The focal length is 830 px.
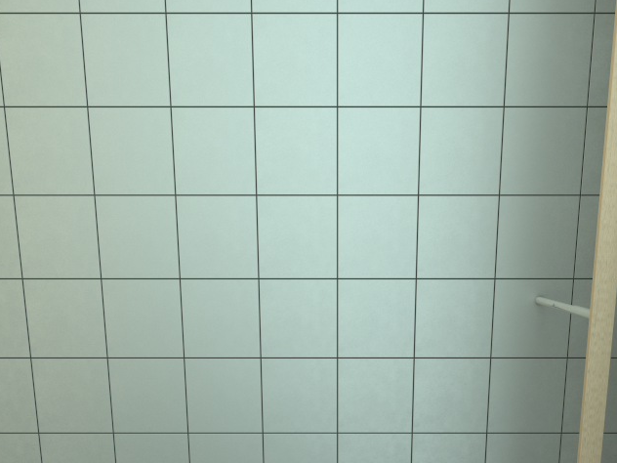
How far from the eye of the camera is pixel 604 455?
11.3ft

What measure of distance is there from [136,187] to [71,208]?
276 mm

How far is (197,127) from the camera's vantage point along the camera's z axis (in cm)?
353

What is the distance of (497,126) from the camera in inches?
137

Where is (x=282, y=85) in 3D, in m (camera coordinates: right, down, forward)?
(-0.10, -0.53, 3.52)

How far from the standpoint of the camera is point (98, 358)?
3533 millimetres

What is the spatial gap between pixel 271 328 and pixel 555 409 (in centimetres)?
125

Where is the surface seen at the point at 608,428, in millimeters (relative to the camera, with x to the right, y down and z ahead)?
(1291, 809, 3454)

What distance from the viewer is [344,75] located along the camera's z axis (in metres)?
3.51

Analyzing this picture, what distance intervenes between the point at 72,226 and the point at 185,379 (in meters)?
0.75

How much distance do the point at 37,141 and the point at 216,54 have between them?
0.78 meters

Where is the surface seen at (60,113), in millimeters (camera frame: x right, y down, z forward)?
(-962, -425, 3551)

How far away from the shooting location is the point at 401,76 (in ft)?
11.5

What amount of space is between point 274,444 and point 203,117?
1329 mm

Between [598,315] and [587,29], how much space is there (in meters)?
1.31

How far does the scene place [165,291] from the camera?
3.53 m

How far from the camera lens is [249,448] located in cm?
351

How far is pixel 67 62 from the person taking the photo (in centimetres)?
355
